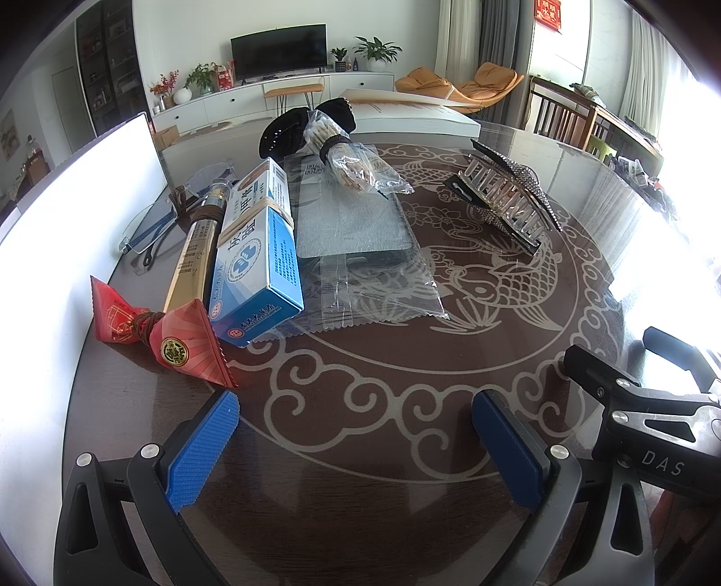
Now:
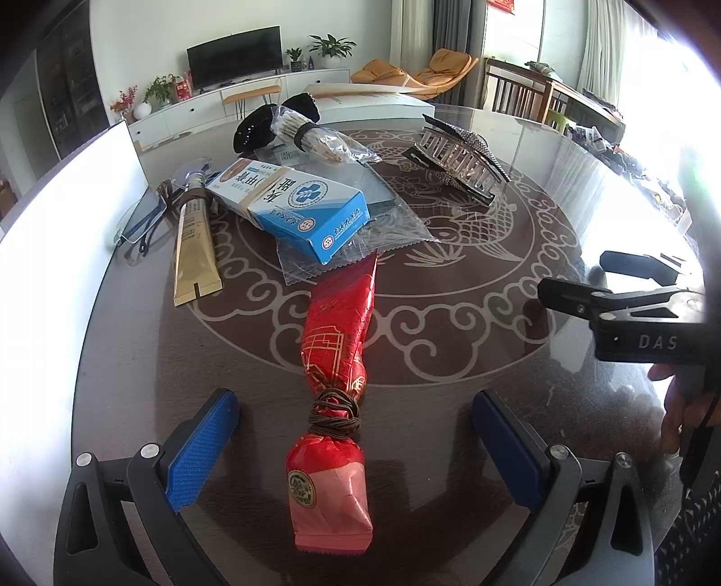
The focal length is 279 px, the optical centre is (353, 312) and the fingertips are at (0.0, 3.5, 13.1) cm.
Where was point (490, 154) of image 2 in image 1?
[541, 193]
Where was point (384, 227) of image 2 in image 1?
[413, 277]
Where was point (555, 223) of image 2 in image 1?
[599, 280]
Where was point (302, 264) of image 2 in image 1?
[311, 314]
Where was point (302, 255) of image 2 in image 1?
[311, 304]
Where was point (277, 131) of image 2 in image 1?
[308, 139]
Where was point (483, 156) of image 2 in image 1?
[533, 195]
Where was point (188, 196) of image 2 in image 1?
[198, 214]
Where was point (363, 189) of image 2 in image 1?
[379, 229]
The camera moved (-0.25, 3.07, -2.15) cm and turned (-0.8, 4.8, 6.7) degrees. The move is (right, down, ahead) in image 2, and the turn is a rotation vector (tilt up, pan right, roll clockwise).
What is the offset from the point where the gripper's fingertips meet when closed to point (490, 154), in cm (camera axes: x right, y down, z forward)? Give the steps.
Match in image 1: (541, 193)
Lens distortion: too large to triangulate
Depth ≈ 17.5 cm
Right of the camera ≈ 10.9 cm
Down from the camera ≈ -12.6 cm
From the fingertips = (right, down, depth) - fingertips = (10.9, -12.6, 17.5) - (0.0, 3.5, 13.1) = (10.9, -16.1, 4.4) cm
Between the fingers? no
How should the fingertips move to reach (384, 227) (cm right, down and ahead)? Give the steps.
Match in image 1: (413, 277)
Lens distortion: too large to triangulate
Depth ≈ 17.1 cm
Right of the camera ≈ 2.0 cm
Down from the camera ≈ -5.5 cm
From the fingertips = (right, down, depth) - fingertips = (2.0, -5.5, 17.1) - (0.0, 3.5, 13.1) = (2.0, -9.0, 4.0) cm
Between the fingers? no
